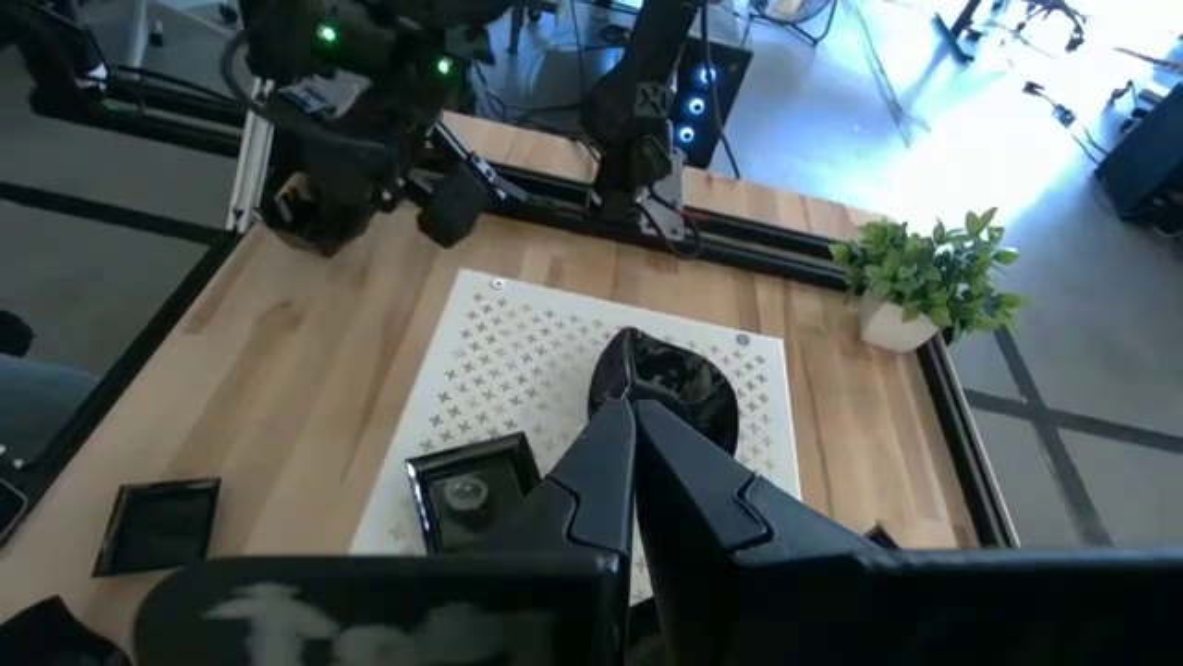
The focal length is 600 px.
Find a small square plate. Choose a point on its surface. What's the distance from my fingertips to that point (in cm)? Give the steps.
Where the fingertips would meet: at (647, 431), depth ≈ 10.9 cm
Small square plate: at (161, 515), depth ≈ 40.6 cm
Ahead = object depth - fingertip depth = 40.6 - 10.9 = 29.7 cm
Right of the fingertips ≈ -30.2 cm
Down from the fingertips ≈ 10.8 cm
Total distance = √(ahead² + right² + down²) = √(29.7² + (-30.2)² + 10.8²) = 43.7 cm
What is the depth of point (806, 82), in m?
3.288
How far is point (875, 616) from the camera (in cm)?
3.7
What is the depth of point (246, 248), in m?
0.586
